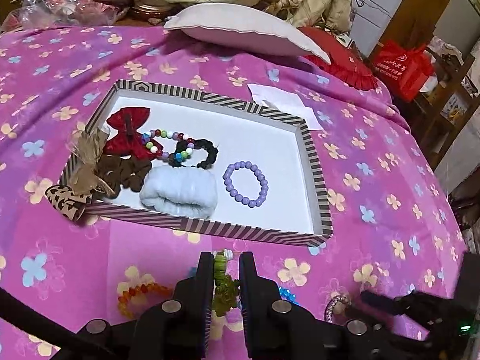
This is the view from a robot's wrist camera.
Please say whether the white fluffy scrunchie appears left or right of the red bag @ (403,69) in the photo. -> left
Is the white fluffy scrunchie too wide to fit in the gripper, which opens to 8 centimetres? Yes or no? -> no
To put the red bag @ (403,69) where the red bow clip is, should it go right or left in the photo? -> left
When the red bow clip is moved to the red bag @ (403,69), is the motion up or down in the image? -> up
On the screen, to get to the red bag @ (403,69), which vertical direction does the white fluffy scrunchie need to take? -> up
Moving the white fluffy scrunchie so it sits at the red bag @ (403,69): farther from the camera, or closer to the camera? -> farther
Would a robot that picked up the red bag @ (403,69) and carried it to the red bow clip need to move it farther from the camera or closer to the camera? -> closer
